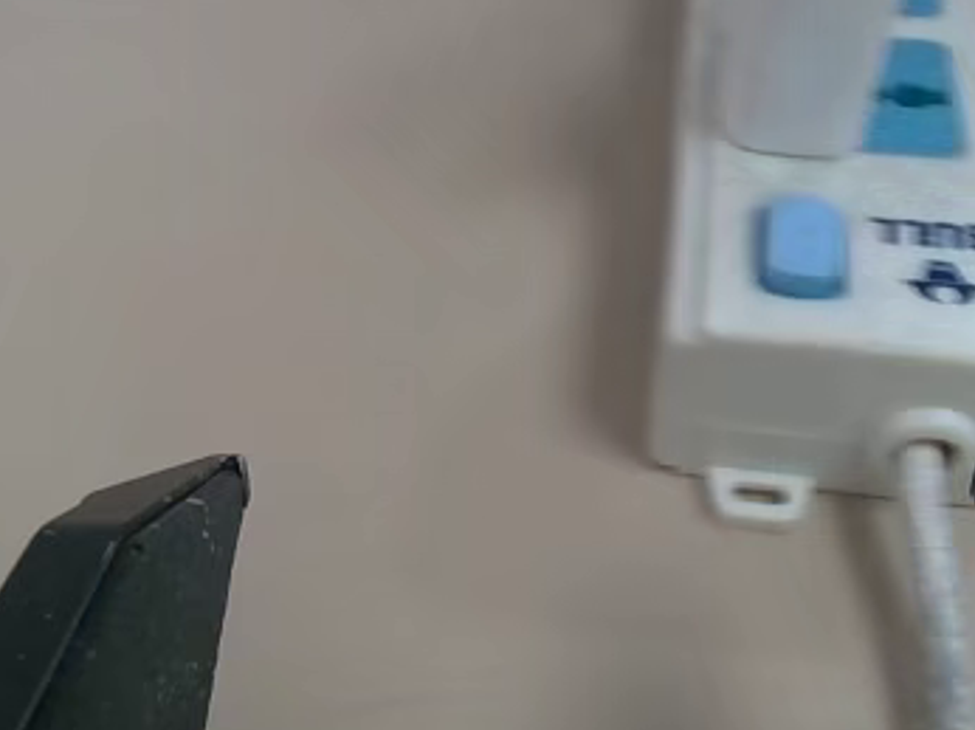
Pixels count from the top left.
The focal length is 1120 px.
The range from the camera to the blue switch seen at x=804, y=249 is 0.163 meters.
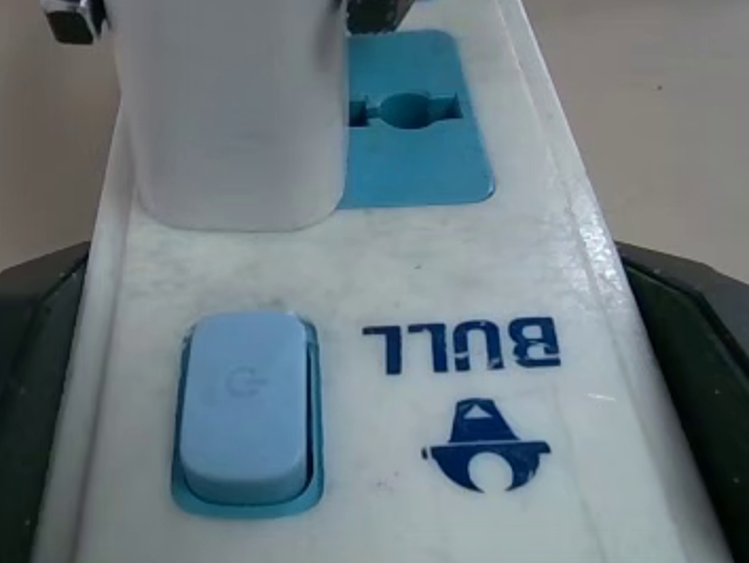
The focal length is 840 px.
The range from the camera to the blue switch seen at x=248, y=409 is 0.073 meters.
